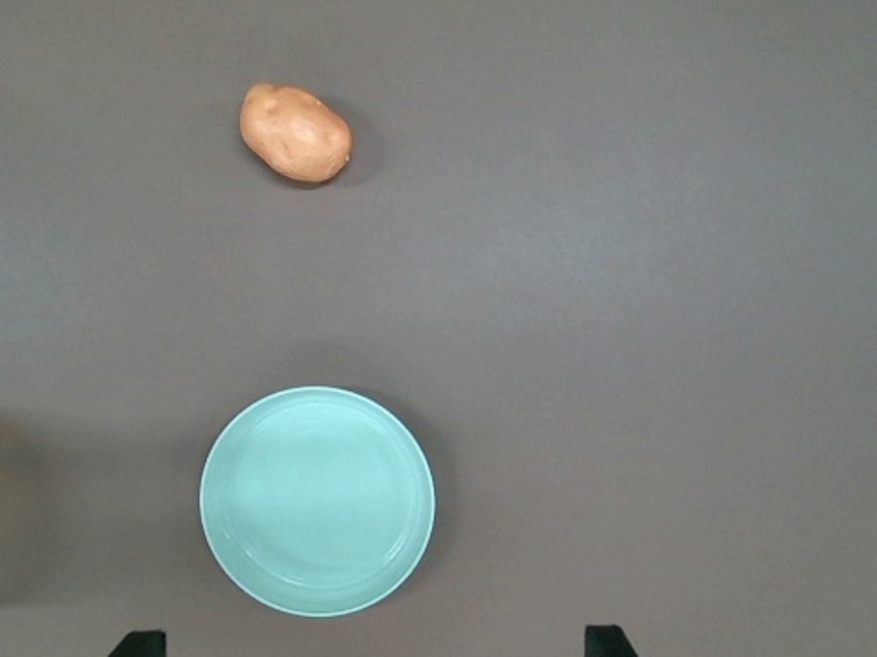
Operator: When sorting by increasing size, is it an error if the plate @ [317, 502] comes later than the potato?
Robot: No
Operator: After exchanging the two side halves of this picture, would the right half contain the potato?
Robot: Yes
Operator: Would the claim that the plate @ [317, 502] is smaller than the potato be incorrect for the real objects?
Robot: Yes
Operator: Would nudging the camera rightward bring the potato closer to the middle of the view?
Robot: No
